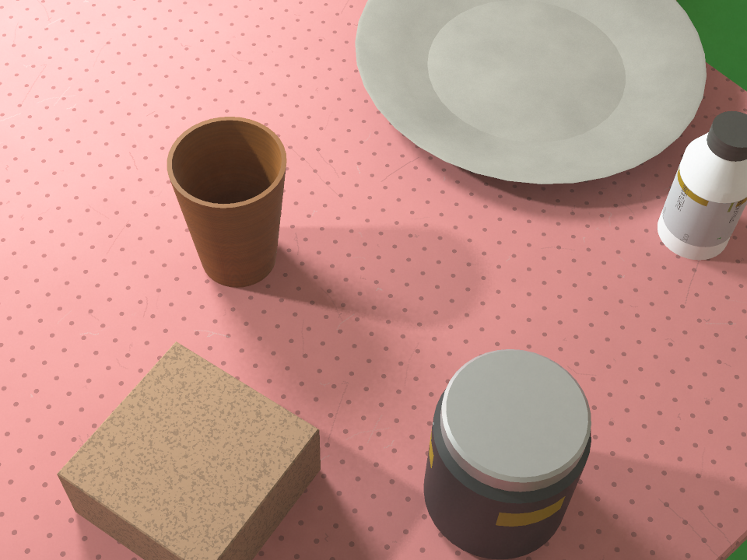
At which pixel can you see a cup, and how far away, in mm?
[230, 176], 727 mm

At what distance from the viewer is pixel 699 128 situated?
830 millimetres

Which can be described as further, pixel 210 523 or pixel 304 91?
pixel 304 91

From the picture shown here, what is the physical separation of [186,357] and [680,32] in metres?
0.464

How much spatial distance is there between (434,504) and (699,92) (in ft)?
1.251

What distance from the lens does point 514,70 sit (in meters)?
0.853

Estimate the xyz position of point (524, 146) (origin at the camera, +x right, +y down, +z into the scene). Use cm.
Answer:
(10.9, -9.6, 80.8)

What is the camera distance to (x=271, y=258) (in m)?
0.734

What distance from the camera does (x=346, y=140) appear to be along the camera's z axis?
0.815 metres

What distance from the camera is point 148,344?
71.4cm

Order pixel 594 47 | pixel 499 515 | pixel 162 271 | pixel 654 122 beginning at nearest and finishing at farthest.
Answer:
pixel 499 515
pixel 162 271
pixel 654 122
pixel 594 47

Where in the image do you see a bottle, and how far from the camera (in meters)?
[707,190], 0.706 meters

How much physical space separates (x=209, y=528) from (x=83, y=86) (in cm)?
39.3

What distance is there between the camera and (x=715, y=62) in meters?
2.177

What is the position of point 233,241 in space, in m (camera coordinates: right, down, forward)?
(-0.085, -0.024, 0.687)

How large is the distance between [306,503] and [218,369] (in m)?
0.094

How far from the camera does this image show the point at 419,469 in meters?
0.669

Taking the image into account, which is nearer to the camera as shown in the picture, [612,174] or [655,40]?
[612,174]

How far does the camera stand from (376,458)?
2.207ft
